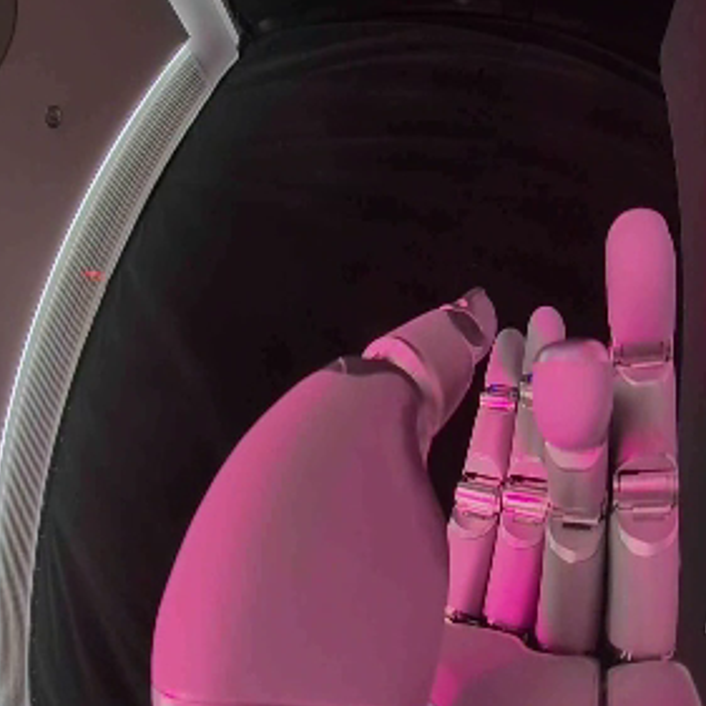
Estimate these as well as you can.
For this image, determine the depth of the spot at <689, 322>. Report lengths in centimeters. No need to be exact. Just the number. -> 26
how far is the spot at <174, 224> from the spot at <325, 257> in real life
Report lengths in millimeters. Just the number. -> 720
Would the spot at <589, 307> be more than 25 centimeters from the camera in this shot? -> Yes.
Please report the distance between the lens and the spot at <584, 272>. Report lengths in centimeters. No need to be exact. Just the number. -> 49
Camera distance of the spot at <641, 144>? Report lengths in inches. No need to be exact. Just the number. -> 20
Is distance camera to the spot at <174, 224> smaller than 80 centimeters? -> No.
